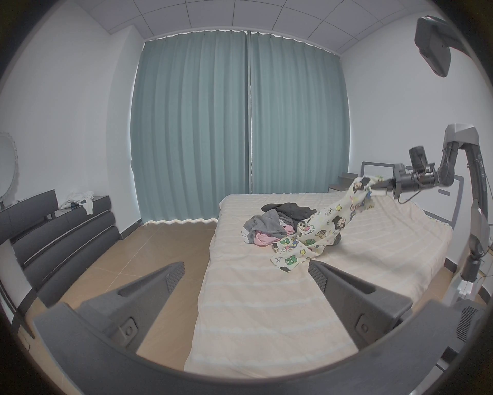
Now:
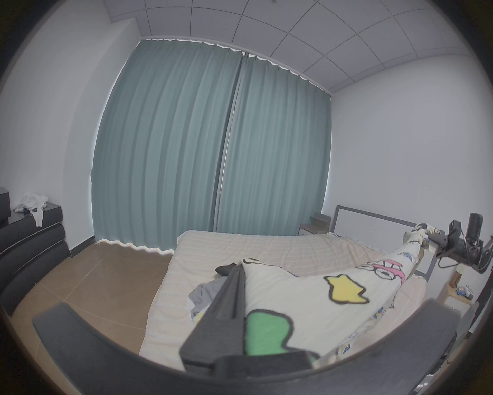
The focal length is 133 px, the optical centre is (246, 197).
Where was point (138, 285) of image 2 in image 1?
[189, 247]
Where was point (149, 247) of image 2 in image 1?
[194, 218]
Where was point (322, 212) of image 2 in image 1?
[349, 171]
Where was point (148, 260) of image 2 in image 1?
[193, 229]
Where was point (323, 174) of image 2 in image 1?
[345, 134]
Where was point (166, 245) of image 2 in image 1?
[208, 214]
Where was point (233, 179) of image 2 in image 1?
[261, 146]
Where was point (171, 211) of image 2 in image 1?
[210, 183]
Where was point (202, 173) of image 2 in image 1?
[233, 144]
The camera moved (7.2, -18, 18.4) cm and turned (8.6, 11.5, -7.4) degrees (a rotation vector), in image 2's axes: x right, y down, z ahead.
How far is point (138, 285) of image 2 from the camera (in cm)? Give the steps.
Match in image 1: (189, 247)
Lens distortion: too large to triangulate
Depth by eye ~ 81.1 cm
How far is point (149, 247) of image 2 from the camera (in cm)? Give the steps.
Match in image 1: (194, 218)
Lens distortion: too large to triangulate
Depth by eye ~ 138.0 cm
